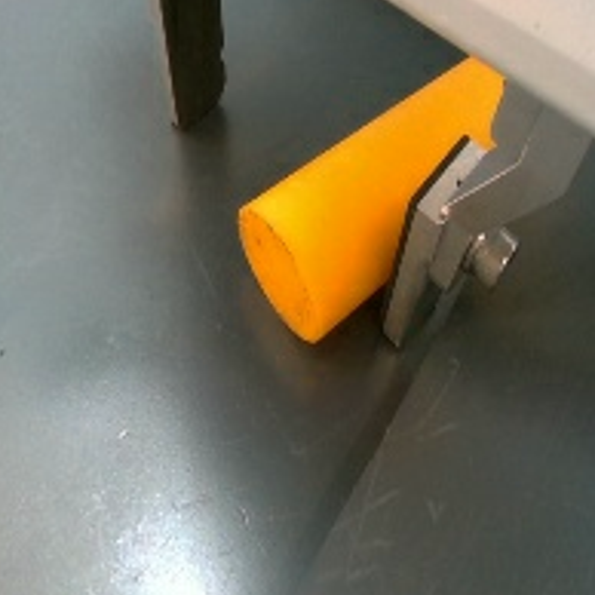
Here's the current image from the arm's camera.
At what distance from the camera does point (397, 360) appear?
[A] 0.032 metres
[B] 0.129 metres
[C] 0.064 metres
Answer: B
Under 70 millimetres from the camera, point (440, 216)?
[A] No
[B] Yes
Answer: A
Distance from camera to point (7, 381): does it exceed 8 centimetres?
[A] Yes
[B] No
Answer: A
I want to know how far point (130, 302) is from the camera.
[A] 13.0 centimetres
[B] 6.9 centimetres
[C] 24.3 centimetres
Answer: A
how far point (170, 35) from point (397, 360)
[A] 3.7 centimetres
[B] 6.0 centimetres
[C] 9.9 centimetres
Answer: C
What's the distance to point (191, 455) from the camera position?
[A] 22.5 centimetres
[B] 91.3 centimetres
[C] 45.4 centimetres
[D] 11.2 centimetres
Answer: D
